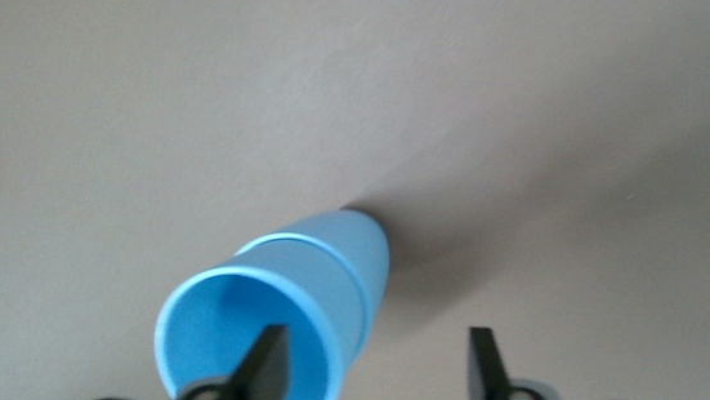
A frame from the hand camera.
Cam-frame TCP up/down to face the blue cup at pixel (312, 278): up
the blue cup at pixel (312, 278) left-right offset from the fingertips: left: 2.9 centimetres
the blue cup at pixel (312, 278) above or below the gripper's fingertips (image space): above
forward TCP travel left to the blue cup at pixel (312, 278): 3.7 centimetres
